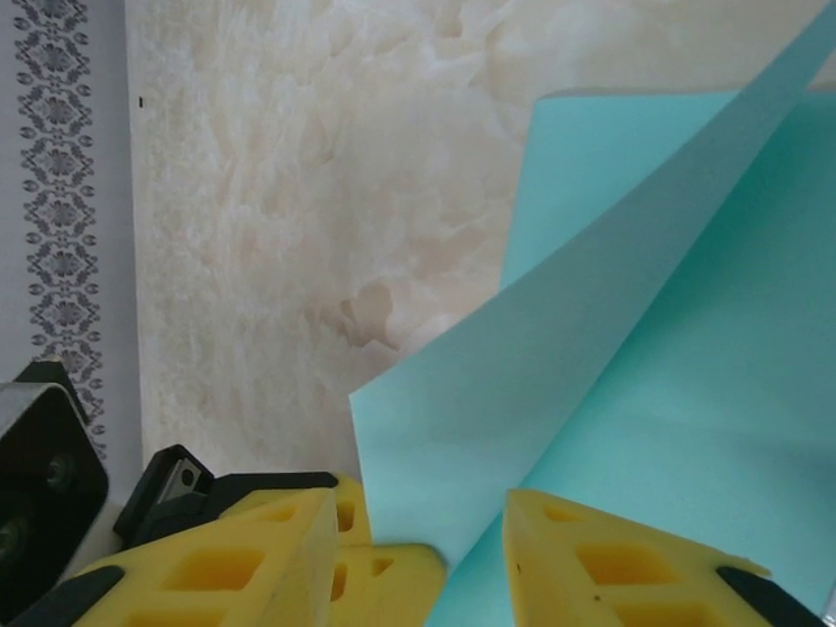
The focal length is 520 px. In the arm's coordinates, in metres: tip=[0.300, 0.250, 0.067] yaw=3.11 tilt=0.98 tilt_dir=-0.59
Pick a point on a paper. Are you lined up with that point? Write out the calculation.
Paper: pixel (457, 423)
Where the gripper would land if it went straight down: (603, 458)
Offset right in the image ≈ -0.016 m
Offset up in the image ≈ 0.010 m
Image right, in the arm's axes = (cos(yaw), sin(yaw)) = (cos(3.11), sin(3.11)) = (-1.000, 0.032)
Image up, in the arm's axes = (-sin(yaw), cos(yaw)) = (-0.032, -1.000)
Move = offset right · image right + offset up · image up = -0.016 · (-1.000, 0.032) + 0.010 · (-0.032, -1.000) = (0.016, -0.011) m
Goal = tip + move = (0.300, 0.250) + (0.016, -0.011) = (0.316, 0.239) m
Distance to move = √(0.016² + (-0.011)²) = 0.019 m
Lined up (within 0.02 m)? 0.019 < 0.02, so yes
